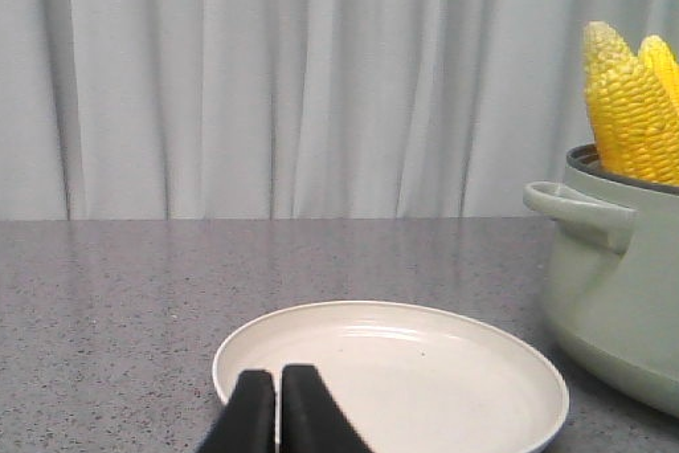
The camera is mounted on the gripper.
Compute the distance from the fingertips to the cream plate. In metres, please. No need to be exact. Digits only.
0.29

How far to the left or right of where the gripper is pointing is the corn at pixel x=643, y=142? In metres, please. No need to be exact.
right: 0.21

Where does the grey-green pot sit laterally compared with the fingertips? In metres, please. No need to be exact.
right: 0.20

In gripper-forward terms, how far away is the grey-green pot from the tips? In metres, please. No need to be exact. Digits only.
0.22

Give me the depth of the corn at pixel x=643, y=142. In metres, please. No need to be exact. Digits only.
0.37

